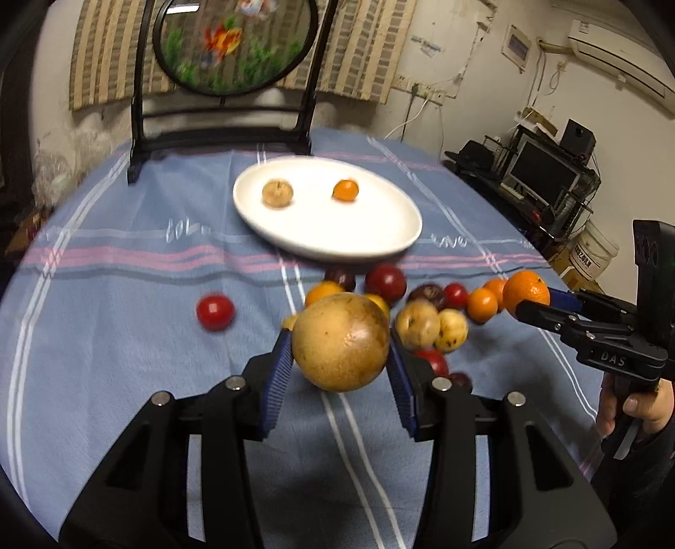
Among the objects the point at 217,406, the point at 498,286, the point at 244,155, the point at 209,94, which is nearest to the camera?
the point at 217,406

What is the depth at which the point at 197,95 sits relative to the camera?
0.340 metres

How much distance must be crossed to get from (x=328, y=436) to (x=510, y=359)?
0.219 metres

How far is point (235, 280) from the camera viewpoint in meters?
0.231

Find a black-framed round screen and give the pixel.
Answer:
(232, 46)

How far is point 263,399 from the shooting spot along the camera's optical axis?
0.072 meters

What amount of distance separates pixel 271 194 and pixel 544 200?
1.546 metres

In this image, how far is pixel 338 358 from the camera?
10.2cm

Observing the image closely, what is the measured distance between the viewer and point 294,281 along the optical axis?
255mm

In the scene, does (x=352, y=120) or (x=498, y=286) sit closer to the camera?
(x=498, y=286)

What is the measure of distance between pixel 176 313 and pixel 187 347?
36mm

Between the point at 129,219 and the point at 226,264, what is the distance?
0.579 ft

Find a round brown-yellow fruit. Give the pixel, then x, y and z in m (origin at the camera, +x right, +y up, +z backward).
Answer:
(340,343), at (0.001, -0.031, -0.104)

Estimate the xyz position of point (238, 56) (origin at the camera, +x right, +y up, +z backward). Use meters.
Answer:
(-0.175, 0.377, -0.322)

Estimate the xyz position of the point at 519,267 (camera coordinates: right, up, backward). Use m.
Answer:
(0.312, 0.000, -0.365)

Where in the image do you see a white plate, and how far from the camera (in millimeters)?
(371, 236), 334 millimeters

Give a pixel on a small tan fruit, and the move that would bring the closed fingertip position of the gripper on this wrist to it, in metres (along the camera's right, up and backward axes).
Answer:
(277,193), offset (-0.076, 0.130, -0.186)

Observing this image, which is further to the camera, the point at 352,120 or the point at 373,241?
the point at 352,120

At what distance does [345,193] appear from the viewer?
14.54 inches

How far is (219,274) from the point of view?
230 millimetres

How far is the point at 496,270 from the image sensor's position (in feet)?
1.151
